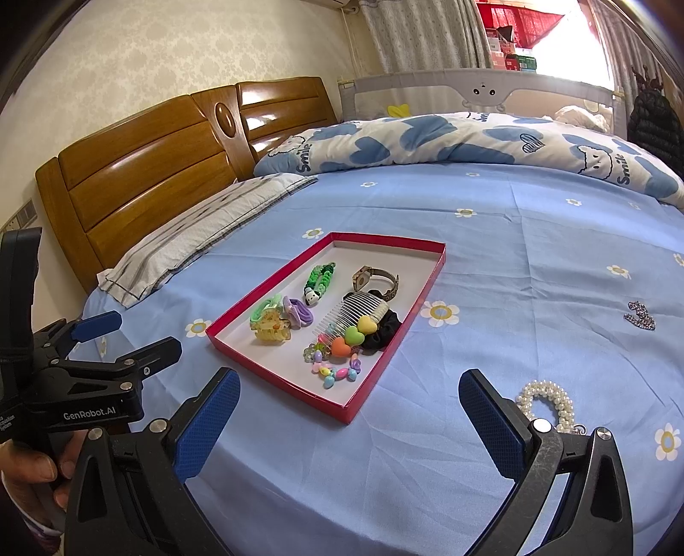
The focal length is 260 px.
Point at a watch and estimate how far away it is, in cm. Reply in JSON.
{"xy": [362, 276], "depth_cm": 35.4}
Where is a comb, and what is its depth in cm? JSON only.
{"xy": [357, 303], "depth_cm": 28.8}
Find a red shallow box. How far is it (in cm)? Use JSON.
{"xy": [417, 261], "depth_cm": 38.7}
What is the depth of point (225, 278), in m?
0.46
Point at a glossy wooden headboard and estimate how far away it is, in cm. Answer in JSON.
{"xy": [196, 140], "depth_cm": 85.1}
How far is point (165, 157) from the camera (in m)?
0.76
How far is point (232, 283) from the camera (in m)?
0.44
